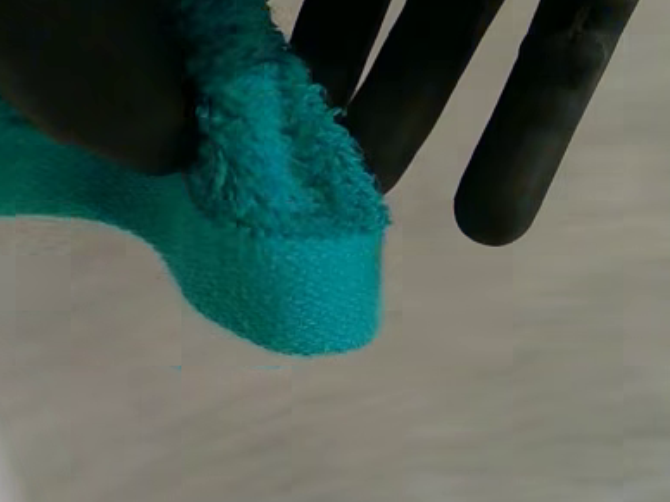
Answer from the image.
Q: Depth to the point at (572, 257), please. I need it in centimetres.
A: Somewhere near 55.7 centimetres.
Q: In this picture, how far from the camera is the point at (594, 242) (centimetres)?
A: About 55.6 centimetres from the camera.
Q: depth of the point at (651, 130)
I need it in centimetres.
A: Somewhere near 54.0 centimetres.
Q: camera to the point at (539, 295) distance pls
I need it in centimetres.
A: 56.2 centimetres.
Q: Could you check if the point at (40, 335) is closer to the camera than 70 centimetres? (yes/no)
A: Yes
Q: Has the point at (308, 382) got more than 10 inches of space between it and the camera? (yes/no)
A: Yes
